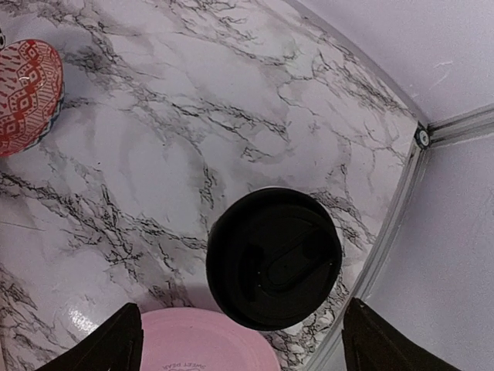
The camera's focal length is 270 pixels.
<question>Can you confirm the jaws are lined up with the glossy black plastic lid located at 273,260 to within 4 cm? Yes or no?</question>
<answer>yes</answer>
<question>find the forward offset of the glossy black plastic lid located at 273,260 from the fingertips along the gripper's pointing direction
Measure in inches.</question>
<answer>1.9</answer>
